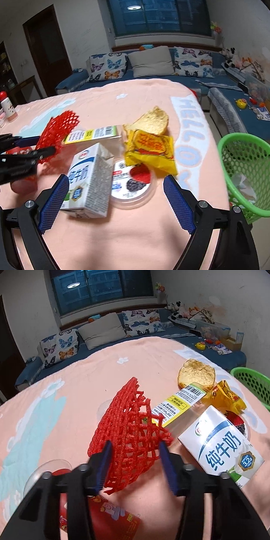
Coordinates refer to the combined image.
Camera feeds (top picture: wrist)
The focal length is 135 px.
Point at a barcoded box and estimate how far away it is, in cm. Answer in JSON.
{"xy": [93, 135], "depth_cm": 24.1}
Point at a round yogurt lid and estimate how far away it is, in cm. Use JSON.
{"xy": [132, 184], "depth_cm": 19.3}
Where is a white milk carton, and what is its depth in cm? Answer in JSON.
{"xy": [91, 180], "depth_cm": 16.1}
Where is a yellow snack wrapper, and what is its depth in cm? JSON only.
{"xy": [152, 149], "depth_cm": 20.7}
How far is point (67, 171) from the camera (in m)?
0.261
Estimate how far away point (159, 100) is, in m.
0.404
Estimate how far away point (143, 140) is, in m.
0.204
